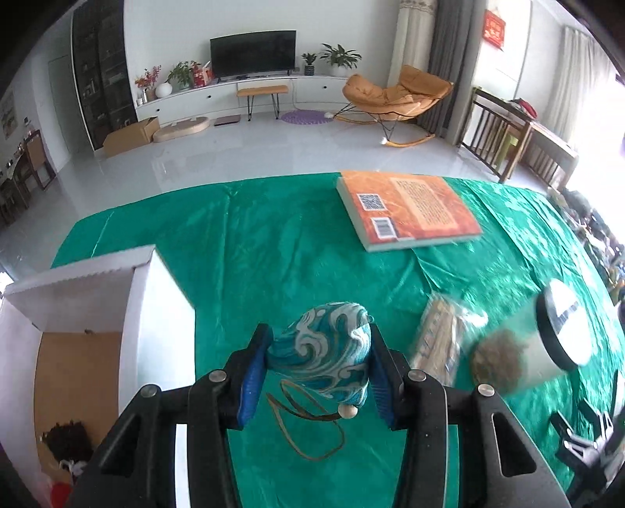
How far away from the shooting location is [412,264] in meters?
0.274

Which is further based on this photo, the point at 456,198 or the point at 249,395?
the point at 456,198

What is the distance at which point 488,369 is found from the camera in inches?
7.17

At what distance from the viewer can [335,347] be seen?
97 millimetres

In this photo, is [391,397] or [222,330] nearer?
[391,397]

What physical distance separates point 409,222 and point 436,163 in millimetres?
1760

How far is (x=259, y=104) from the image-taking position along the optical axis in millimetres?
2003

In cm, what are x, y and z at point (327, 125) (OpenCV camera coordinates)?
(11.4, -129.5, 189.6)

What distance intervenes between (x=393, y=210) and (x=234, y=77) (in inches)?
105.18

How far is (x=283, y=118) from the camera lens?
1988mm

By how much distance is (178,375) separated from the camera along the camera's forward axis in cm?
15.0

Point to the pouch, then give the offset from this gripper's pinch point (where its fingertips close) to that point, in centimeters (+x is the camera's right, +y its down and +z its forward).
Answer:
[322, 352], offset (0.3, 0.0, -3.3)

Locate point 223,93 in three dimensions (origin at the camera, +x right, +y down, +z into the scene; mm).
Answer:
(-925, -1773, 1830)

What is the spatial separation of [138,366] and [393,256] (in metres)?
0.272

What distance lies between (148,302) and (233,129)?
2.235 m

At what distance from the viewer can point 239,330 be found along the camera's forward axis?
214 millimetres

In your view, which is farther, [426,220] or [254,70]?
[254,70]

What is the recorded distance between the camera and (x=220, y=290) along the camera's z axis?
23.9cm
